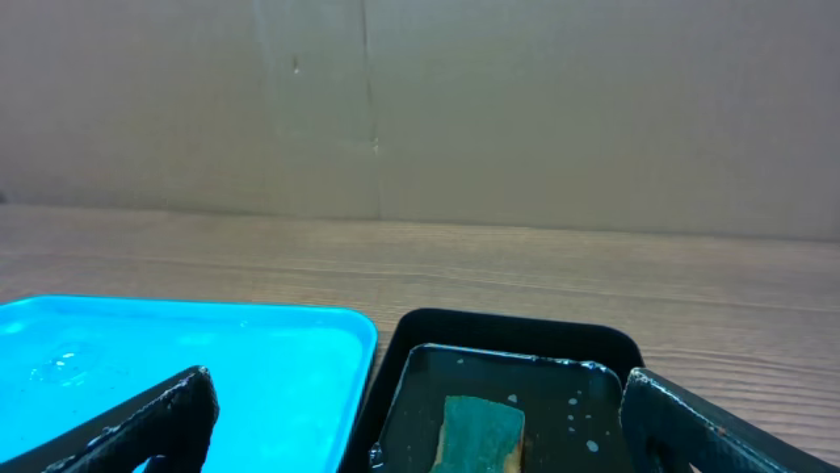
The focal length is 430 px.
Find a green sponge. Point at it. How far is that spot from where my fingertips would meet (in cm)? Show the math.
Where the fingertips would meet: at (415, 391), depth ≈ 9.5 cm
Green sponge: at (479, 442), depth ≈ 26.1 cm
Forward = object depth - fingertip depth = 26.1 - 9.5 = 16.6 cm
Right of the fingertips ≈ 3.9 cm
Down from the fingertips ≈ 9.3 cm
Distance = sqrt(forward^2 + right^2 + down^2) = sqrt(16.6^2 + 3.9^2 + 9.3^2) = 19.4 cm
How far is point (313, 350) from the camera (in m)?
0.387
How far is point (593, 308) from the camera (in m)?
0.437
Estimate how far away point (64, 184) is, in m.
0.754
